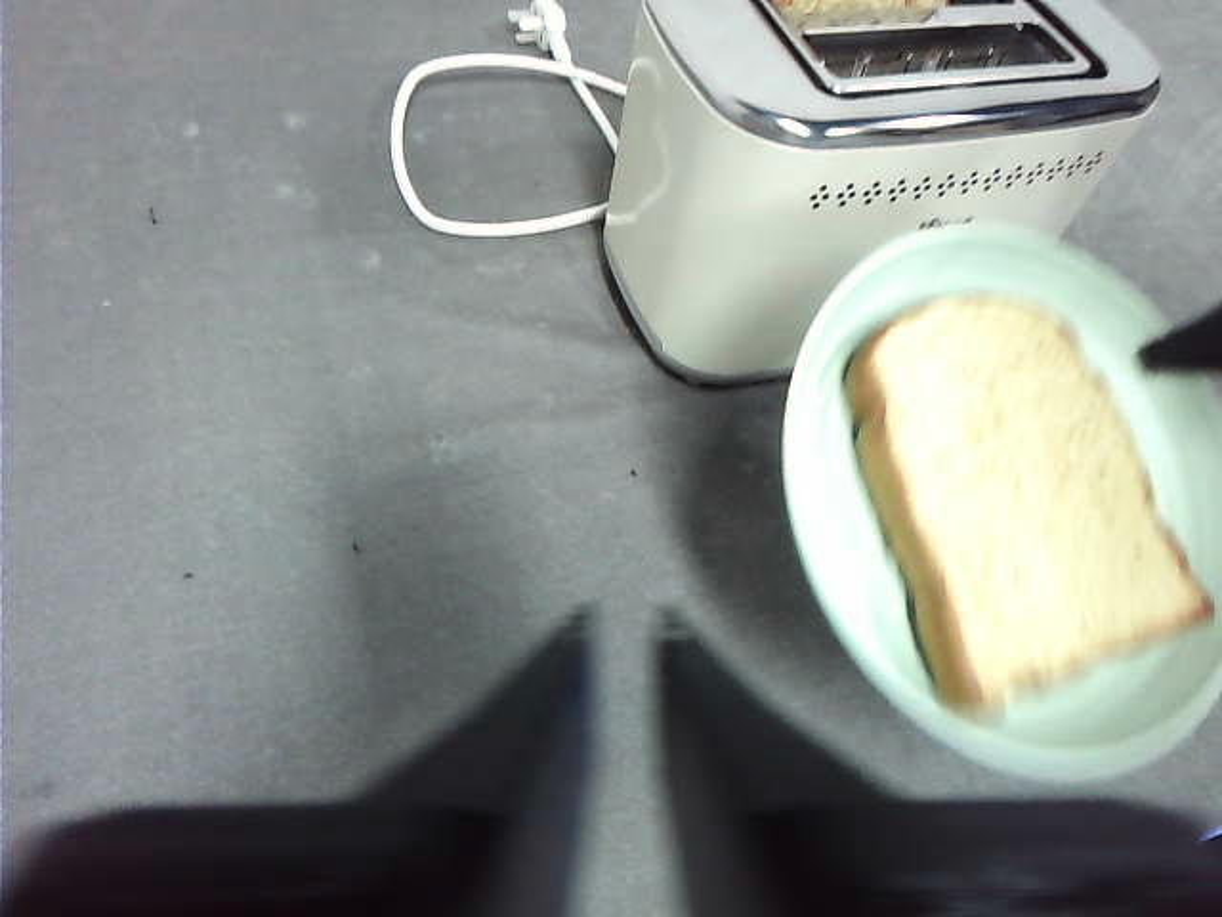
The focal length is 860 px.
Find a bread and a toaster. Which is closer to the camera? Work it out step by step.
Bread: at (1041, 564), depth ~ 31.3 cm
Toaster: at (783, 148), depth ~ 36.0 cm
Depths: 31.3 < 36.0
Answer: bread
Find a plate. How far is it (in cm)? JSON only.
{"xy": [1121, 715], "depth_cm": 29.9}
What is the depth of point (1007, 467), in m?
0.328
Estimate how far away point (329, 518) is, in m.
0.427
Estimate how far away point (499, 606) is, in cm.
41.3
